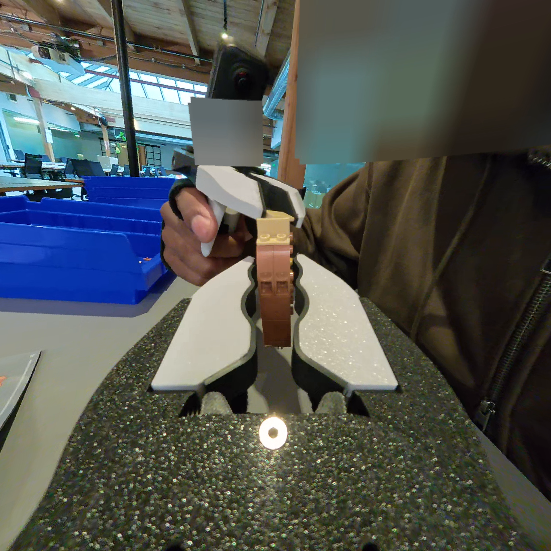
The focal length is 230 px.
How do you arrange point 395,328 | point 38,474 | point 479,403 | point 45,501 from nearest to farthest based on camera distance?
1. point 45,501
2. point 395,328
3. point 38,474
4. point 479,403

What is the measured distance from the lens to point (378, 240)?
0.306 metres

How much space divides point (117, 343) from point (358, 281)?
0.317m

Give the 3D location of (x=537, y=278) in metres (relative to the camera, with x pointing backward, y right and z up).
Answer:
(-0.169, 0.191, -0.002)

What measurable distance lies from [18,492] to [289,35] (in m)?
5.440

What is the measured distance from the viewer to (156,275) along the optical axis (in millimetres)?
336

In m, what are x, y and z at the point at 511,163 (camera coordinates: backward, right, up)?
(-0.187, 0.191, 0.091)

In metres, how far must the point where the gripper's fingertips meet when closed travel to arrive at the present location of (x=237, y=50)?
0.164

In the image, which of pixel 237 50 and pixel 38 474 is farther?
pixel 237 50

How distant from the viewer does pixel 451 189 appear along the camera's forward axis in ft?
0.745

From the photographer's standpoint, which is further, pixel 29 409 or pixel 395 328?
pixel 29 409

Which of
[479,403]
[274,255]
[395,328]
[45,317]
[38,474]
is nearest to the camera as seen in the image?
[395,328]

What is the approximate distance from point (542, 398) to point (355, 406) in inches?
8.09

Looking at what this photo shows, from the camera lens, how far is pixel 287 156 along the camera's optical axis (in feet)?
5.365

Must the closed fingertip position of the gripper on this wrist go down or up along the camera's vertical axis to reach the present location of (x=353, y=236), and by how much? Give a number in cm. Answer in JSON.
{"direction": "up", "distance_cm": 5.0}

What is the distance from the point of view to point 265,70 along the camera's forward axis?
18.6 cm

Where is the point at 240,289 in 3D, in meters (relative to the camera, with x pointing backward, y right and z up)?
(-0.100, -0.015, -0.006)

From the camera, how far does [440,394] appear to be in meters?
0.061

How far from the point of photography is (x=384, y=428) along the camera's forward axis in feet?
0.166

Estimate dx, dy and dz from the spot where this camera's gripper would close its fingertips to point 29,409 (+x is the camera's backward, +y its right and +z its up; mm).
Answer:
(-28, -183, -110)

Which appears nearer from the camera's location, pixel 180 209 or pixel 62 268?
pixel 180 209

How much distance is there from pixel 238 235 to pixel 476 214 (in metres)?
0.214

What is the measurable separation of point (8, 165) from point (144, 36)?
338.7cm

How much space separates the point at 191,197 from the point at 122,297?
234 mm

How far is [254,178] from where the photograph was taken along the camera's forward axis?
171mm

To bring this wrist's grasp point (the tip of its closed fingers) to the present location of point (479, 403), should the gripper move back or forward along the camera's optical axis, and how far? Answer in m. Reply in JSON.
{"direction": "forward", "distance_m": 0.058}

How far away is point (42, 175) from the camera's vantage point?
4389 millimetres
